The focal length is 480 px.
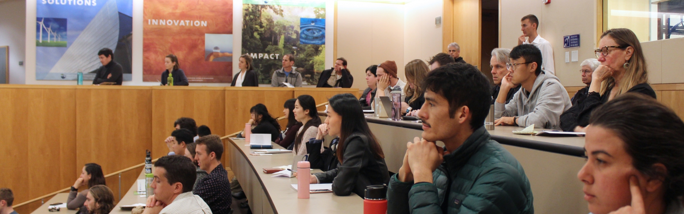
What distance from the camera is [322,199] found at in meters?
2.33

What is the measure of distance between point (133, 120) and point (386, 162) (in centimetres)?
453

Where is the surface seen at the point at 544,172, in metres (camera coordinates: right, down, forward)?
(0.72, 0.23, 1.71)

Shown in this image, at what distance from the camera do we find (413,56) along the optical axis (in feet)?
30.7

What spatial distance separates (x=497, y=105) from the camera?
3.06 m

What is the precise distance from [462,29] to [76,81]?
6.68 metres

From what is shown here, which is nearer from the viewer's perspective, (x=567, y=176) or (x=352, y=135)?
(x=567, y=176)

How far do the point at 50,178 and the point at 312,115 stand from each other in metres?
4.12

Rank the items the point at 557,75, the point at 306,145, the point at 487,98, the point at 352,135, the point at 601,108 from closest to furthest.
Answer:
the point at 601,108 → the point at 487,98 → the point at 352,135 → the point at 306,145 → the point at 557,75

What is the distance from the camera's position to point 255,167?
11.2 feet

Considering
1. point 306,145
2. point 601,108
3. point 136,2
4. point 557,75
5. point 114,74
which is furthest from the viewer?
point 136,2

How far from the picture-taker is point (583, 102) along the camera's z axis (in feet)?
8.23

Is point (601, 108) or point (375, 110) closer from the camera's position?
point (601, 108)

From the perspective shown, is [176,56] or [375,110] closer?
[375,110]

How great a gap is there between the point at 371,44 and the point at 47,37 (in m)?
5.74

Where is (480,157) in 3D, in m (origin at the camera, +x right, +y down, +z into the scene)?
(0.38, 0.14, 1.30)

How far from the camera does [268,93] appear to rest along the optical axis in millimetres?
6973

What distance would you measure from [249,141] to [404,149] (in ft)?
8.61

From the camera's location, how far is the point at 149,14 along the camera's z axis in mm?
8375

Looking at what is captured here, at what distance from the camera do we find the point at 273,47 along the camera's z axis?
9.00m

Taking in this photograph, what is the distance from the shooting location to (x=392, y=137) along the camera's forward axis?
10.4 feet

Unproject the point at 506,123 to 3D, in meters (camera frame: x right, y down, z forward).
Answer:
(0.96, 0.10, 2.79)

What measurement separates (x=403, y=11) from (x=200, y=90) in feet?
15.5
